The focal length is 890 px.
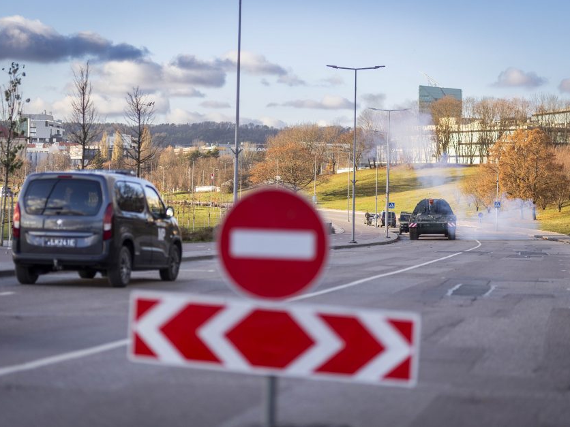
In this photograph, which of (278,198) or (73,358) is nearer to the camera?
(278,198)

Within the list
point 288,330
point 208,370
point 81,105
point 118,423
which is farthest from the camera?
point 81,105

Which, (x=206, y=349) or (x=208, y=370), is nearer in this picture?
(x=206, y=349)

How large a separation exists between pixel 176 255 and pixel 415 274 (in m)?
6.57

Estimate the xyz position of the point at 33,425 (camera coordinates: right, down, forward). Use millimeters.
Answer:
(-1545, 1308, 5497)

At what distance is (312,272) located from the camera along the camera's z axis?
4347 mm

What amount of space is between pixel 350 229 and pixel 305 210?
65889 millimetres

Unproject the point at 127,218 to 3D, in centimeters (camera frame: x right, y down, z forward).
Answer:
(-277, 8, 1574)

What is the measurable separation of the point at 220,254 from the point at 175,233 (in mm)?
13607

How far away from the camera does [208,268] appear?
2206cm

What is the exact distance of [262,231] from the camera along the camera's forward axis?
441 cm

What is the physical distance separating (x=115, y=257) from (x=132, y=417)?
962 centimetres

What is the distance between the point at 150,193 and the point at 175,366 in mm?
9558

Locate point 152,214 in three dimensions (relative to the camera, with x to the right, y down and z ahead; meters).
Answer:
(-2.51, 0.01, 16.94)

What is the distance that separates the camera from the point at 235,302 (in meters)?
4.45

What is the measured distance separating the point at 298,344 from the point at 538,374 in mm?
4230

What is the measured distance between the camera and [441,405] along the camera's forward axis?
21.1 feet

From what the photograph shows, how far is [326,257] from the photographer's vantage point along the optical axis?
441cm

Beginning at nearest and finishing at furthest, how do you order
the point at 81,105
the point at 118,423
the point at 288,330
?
the point at 288,330
the point at 118,423
the point at 81,105

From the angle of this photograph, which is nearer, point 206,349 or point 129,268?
point 206,349

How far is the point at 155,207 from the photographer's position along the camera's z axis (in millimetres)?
17232

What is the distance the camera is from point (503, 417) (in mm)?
6121

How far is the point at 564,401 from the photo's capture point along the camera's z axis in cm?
673
